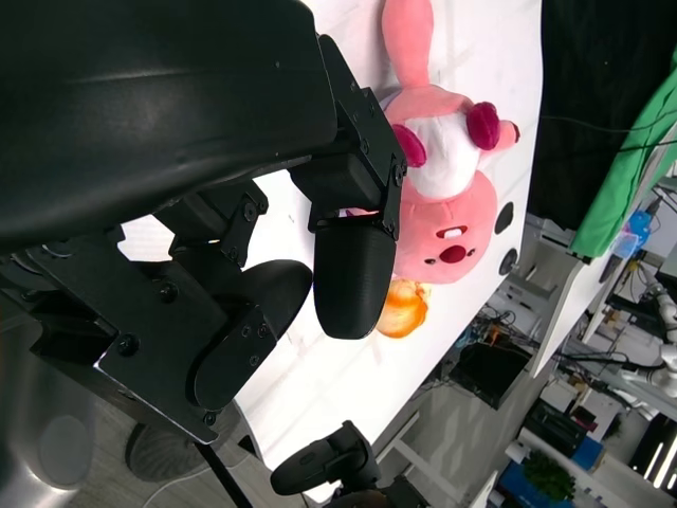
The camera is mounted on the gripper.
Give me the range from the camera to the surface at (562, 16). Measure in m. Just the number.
0.73
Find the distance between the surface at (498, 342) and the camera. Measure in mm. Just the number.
2664
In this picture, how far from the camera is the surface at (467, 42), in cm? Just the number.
41
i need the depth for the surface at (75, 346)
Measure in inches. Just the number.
3
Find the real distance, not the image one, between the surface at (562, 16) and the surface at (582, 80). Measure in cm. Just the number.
12
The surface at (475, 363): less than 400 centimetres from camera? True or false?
True
